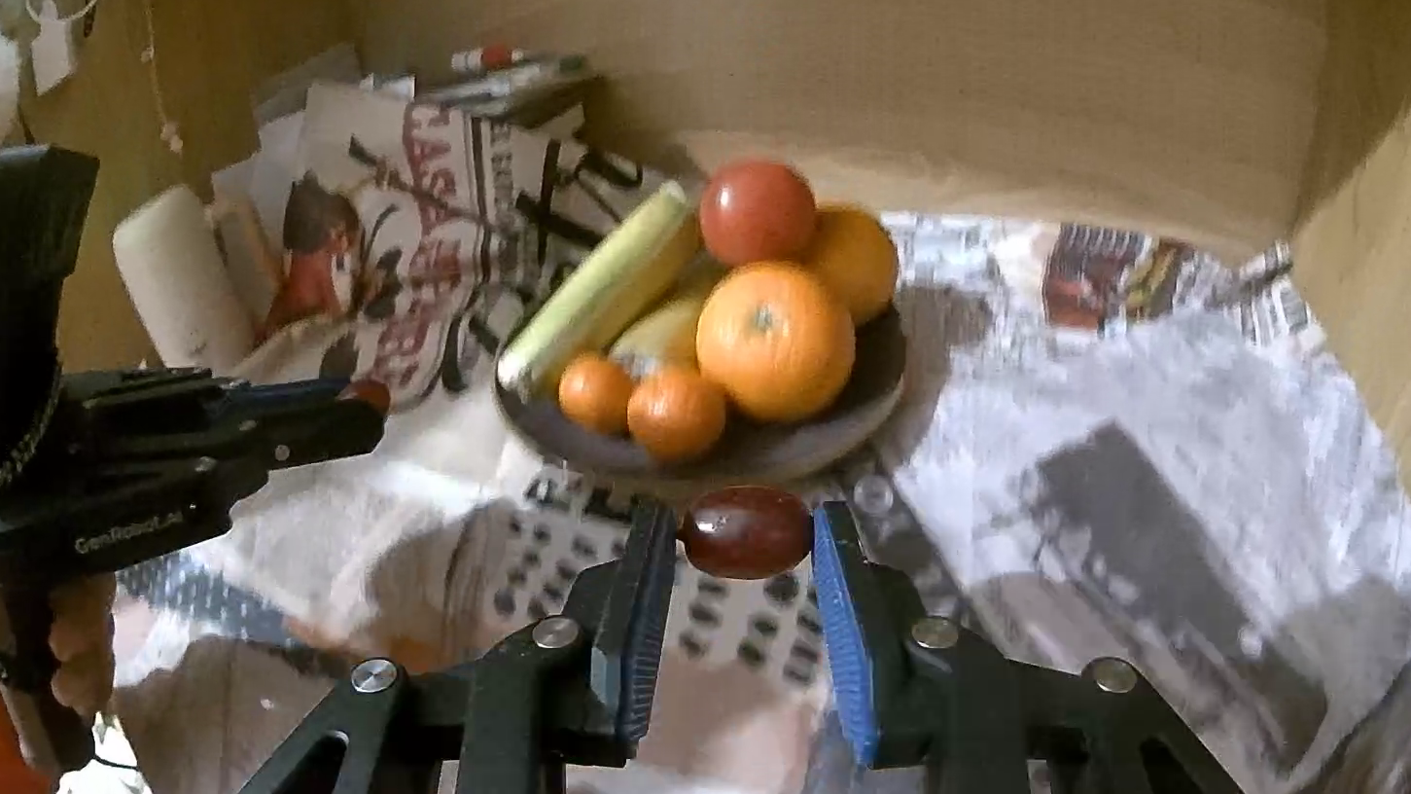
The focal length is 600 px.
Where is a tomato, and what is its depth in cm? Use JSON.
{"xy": [757, 205], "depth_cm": 23.3}
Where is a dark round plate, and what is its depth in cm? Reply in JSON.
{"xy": [752, 451], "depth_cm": 23.2}
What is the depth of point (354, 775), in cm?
4.7
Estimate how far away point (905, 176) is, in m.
0.369
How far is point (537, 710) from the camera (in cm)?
6.2
